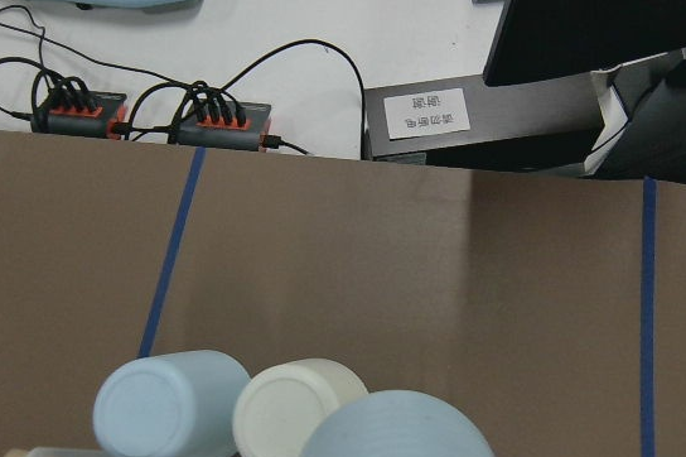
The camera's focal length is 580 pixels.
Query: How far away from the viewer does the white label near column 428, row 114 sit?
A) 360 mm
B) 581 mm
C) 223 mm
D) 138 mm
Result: B
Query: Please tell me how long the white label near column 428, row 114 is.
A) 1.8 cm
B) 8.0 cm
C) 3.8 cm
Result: B
